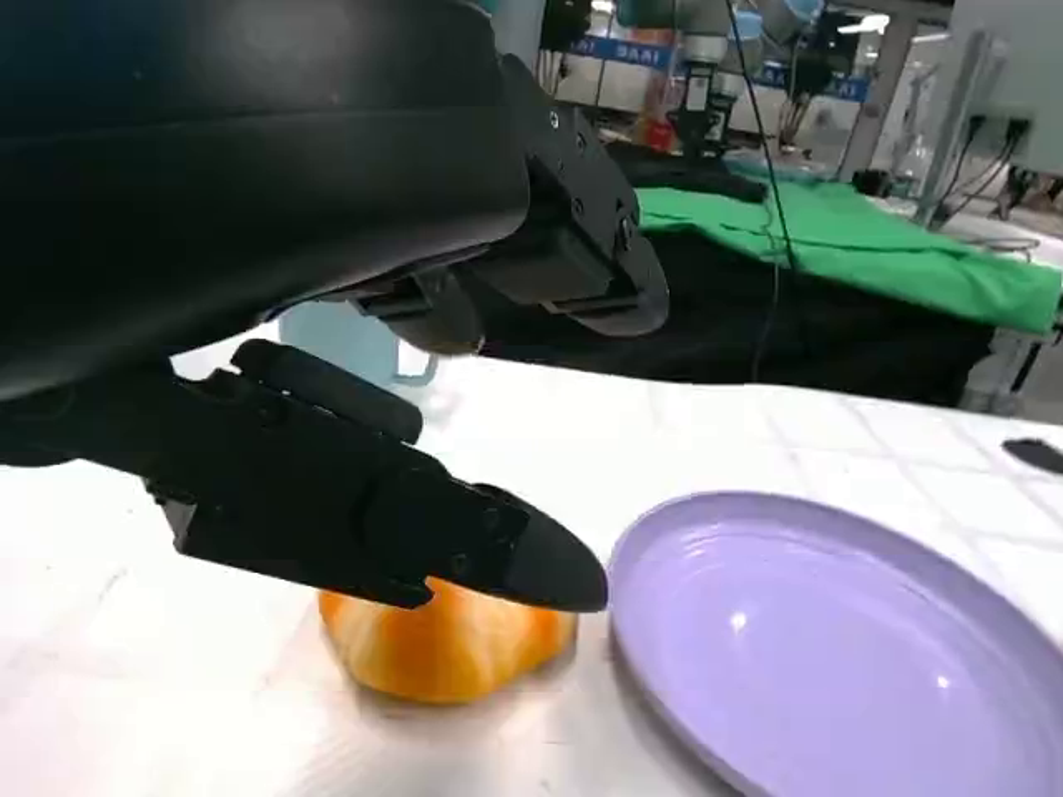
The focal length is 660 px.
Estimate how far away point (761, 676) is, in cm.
27.9
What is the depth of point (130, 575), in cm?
28.3
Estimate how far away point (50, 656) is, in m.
0.24
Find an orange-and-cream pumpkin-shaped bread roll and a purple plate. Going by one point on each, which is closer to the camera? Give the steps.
Orange-and-cream pumpkin-shaped bread roll: pixel (455, 648), depth ≈ 23.7 cm
Purple plate: pixel (827, 660), depth ≈ 29.2 cm
Depths: 23.7 < 29.2
Answer: orange-and-cream pumpkin-shaped bread roll
